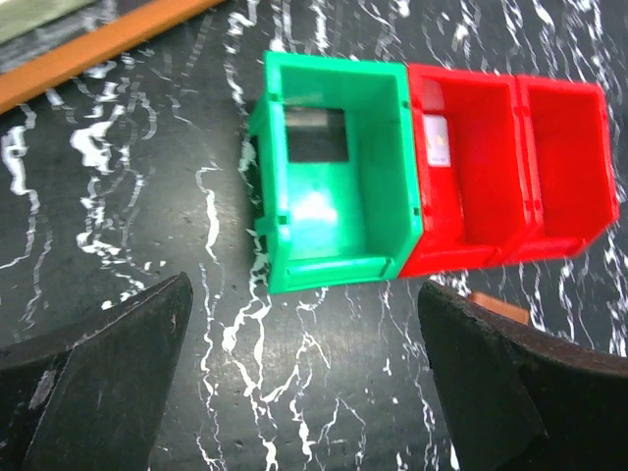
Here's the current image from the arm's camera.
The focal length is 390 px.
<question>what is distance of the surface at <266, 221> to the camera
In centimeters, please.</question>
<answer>29.9 centimeters</answer>
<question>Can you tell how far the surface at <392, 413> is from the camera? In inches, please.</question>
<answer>14.9 inches</answer>
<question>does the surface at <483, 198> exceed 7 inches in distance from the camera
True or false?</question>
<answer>true</answer>
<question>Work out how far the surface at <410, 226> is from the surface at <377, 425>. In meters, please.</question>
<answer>0.203 meters</answer>
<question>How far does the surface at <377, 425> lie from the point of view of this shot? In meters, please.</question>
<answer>0.372 meters</answer>
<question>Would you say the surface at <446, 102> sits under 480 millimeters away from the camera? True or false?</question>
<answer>true</answer>
